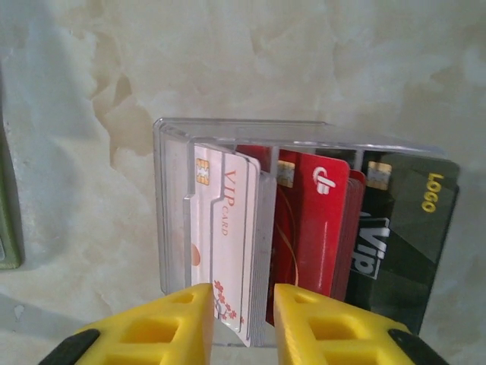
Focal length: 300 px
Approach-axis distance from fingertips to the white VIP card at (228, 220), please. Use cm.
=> 4
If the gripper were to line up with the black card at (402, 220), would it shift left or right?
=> right
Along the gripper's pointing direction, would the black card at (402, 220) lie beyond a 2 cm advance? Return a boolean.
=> true
